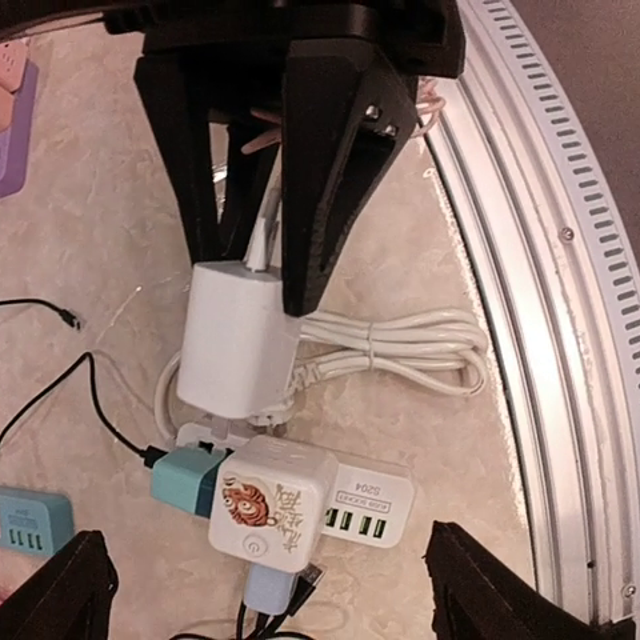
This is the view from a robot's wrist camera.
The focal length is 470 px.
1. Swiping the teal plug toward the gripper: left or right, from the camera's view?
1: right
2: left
1: right
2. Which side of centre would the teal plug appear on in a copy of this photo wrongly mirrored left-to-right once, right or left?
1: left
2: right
2: right
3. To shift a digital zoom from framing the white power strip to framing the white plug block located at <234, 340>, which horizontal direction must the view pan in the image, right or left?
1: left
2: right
1: left
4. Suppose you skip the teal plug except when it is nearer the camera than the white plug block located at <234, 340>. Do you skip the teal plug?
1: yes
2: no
1: yes
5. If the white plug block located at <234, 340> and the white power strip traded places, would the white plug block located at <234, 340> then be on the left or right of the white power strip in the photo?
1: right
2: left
1: right
